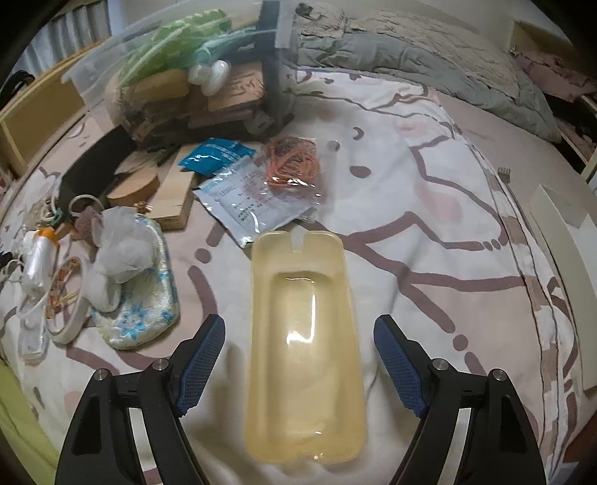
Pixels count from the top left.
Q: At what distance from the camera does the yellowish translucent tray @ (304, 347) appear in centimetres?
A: 11.9 cm
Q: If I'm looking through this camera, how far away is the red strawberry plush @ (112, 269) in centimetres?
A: red strawberry plush not found
